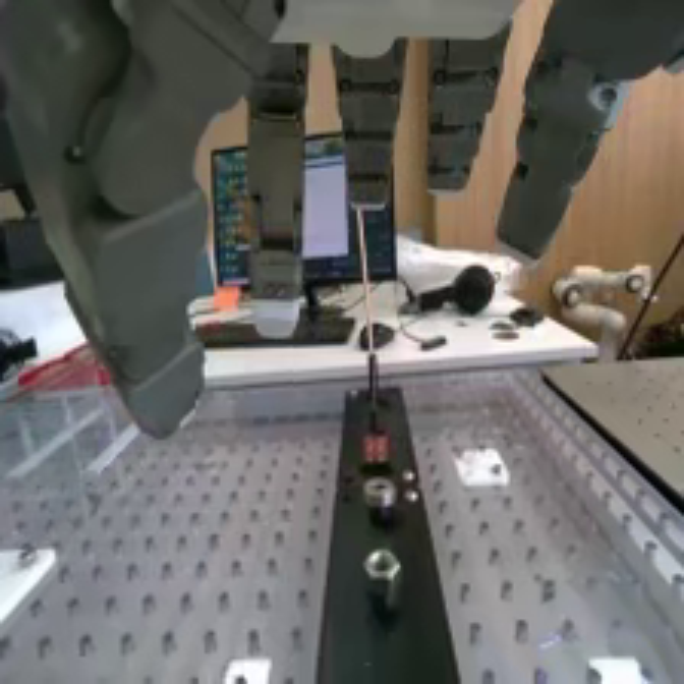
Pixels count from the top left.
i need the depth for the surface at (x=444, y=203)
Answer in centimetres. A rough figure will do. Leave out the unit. 266
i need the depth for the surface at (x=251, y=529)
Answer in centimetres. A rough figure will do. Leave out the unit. 32
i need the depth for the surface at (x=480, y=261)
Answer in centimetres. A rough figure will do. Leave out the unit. 127
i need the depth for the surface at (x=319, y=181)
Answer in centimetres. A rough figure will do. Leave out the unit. 120
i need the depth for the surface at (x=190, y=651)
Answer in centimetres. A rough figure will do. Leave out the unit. 23
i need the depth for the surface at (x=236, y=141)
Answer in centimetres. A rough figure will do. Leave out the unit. 285
